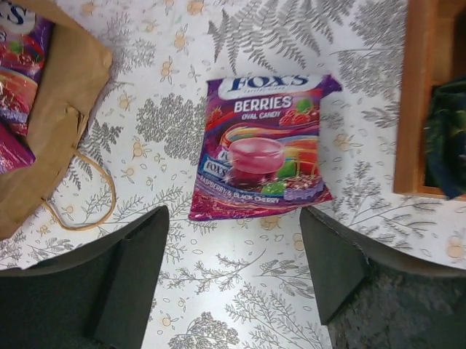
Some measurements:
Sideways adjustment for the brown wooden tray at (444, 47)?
Right by 0.195 m.
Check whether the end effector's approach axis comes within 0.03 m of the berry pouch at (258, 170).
No.
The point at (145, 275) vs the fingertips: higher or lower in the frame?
Lower.
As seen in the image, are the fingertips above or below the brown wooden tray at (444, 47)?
Below.
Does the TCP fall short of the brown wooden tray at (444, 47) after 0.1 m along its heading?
Yes.
